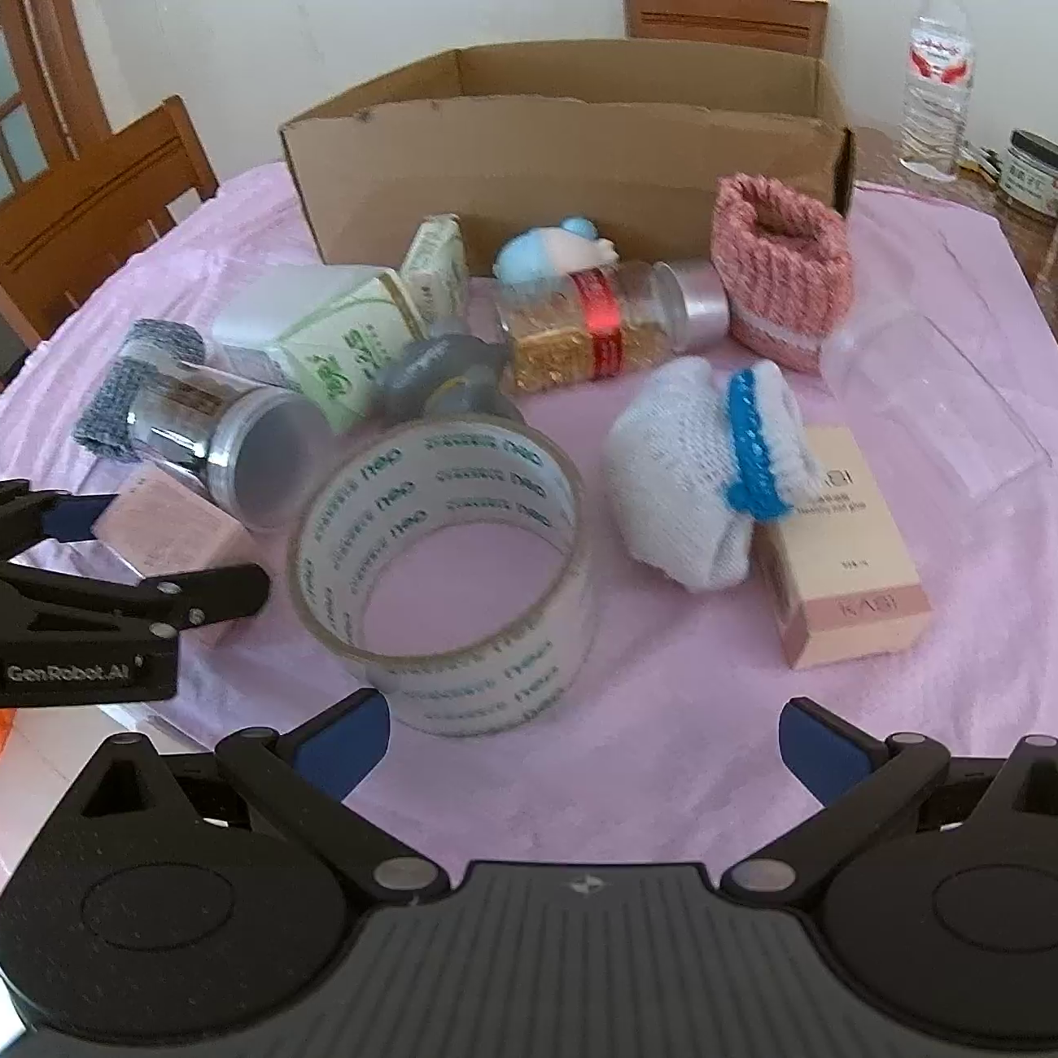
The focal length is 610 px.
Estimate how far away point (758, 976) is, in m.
0.041
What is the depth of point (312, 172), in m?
0.257
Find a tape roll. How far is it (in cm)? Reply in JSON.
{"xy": [444, 570], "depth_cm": 19.5}
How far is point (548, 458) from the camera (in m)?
0.163
